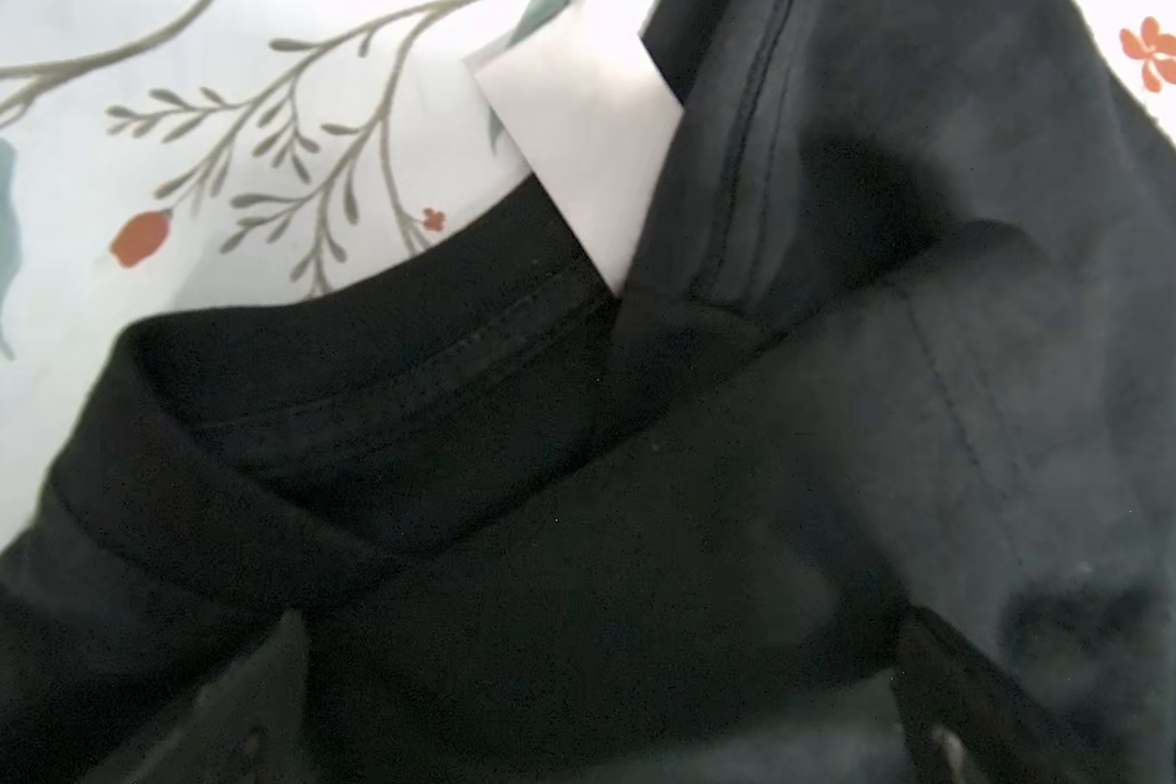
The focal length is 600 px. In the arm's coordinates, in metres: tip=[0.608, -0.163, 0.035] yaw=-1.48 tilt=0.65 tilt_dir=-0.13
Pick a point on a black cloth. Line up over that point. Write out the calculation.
Black cloth: pixel (324, 451)
Going straight down, the gripper lands at: (580, 619)
Error right in the image: about -0.045 m
Error up in the image: about 0.028 m
Image right, in the arm's axes = (cos(yaw), sin(yaw)) = (cos(-1.48), sin(-1.48)) = (0.091, -0.996)
Image up, in the arm's axes = (-sin(yaw), cos(yaw)) = (0.996, 0.091)
Move = error right * image right + error up * image up = -0.045 * (0.091, -0.996) + 0.028 * (0.996, 0.091) = (0.024, 0.047) m
Goal = tip + move = (0.608, -0.163) + (0.024, 0.047) = (0.632, -0.116) m
Distance to move = sqrt(0.024^2 + 0.047^2) = 0.053 m
Lined up before moving (within 0.02 m)? 0.053 >= 0.02, so no
